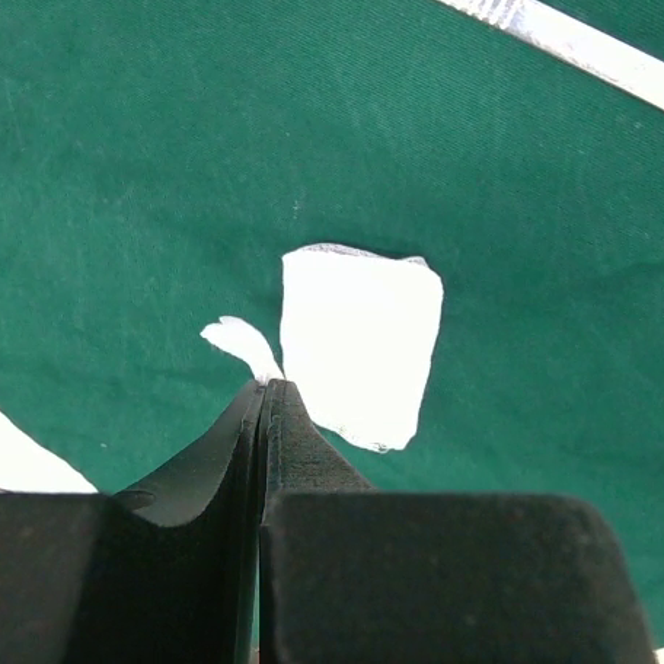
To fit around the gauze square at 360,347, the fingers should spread 5 cm.
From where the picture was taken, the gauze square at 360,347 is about 19 cm away.
